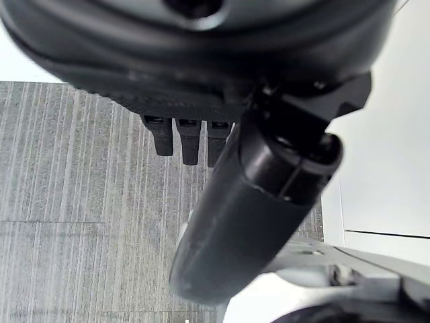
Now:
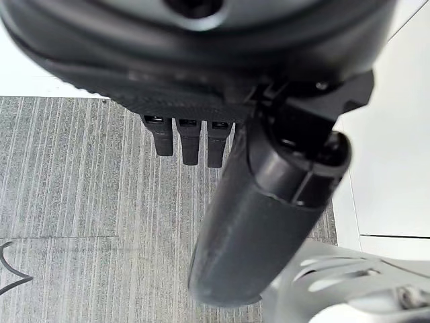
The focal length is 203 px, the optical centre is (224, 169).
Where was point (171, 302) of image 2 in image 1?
[155, 288]
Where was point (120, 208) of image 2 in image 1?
[107, 195]
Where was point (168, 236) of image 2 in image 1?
[154, 225]
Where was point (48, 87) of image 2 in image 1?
[34, 72]
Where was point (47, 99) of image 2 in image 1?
[36, 84]
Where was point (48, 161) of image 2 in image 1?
[36, 146]
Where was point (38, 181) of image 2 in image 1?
[27, 166]
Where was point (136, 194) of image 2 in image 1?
[123, 182]
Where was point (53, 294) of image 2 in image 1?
[40, 276]
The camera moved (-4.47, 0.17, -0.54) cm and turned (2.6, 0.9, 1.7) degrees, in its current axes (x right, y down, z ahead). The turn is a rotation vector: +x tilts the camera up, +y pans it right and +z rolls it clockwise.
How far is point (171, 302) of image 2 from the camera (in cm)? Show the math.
In image 1: (155, 288)
Lens distortion: small
With the camera's turn undone = (155, 288) rotated by (-2.6, -0.9, -1.7) degrees = (153, 304)
Disparity in x = 153 - 171 = -18 px
Pixels from centre = 153 - 224 = -71 px
Depth = (focal length · move right - pixels from centre · move ahead) / disparity = (203 · (-4.47) - (-71) · (-0.54)) / (-18) = (-907.41 - 38.34) / (-18) = -945.75 / (-18) = 52.5 cm
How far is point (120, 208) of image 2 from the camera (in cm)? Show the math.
In image 1: (107, 195)
Lens distortion: small
With the camera's turn undone = (107, 195) rotated by (-2.6, -0.9, -1.7) degrees = (103, 208)
Disparity in x = 103 - 120 = -17 px
Pixels from centre = 103 - 224 = -121 px
Depth = (focal length · move right - pixels from centre · move ahead) / disparity = (203 · (-4.47) - (-121) · (-0.54)) / (-17) = (-907.41 - 65.34) / (-17) = -972.75 / (-17) = 57.2 cm
